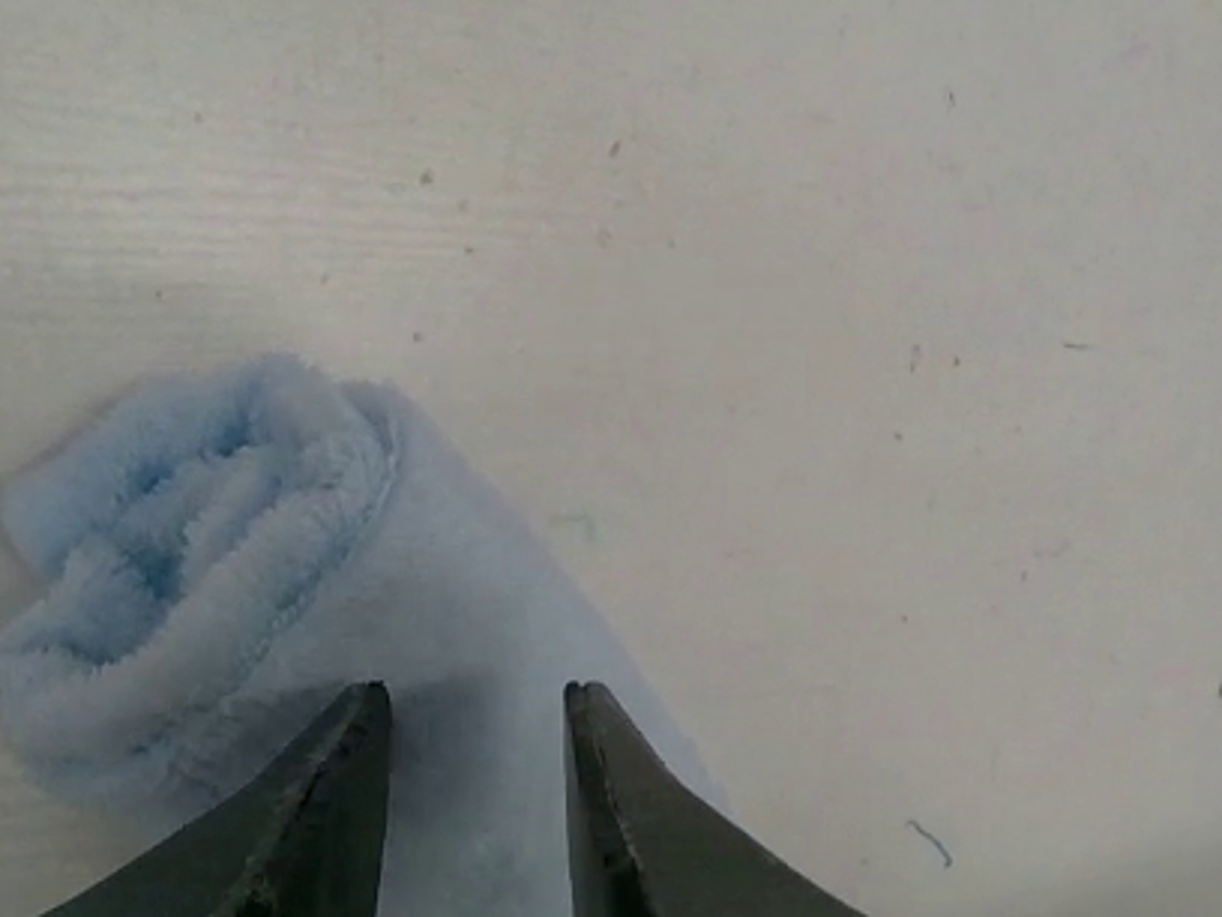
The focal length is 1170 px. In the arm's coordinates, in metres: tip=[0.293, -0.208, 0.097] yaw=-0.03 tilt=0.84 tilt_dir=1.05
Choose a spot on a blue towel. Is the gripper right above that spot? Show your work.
Blue towel: at (274, 579)
Where the gripper would land: (384, 643)
Error right in the picture ~ -0.015 m
Error up in the picture ~ 0.010 m
Picture right, in the arm's axes = (cos(yaw), sin(yaw)) = (cos(-0.03), sin(-0.03)) = (1.000, -0.030)
Picture up, in the arm's axes = (-sin(yaw), cos(yaw)) = (0.030, 1.000)
Move = error right * picture right + error up * picture up = -0.015 * (1.000, -0.030) + 0.010 * (0.030, 1.000) = (-0.015, 0.010) m
Target = tip + move = (0.293, -0.208) + (-0.015, 0.010) = (0.278, -0.198) m
Length of the move = sqrt((-0.015)**2 + 0.010**2) = 0.018 m
Lined up (within 0.02 m)? 0.018 < 0.02, so yes
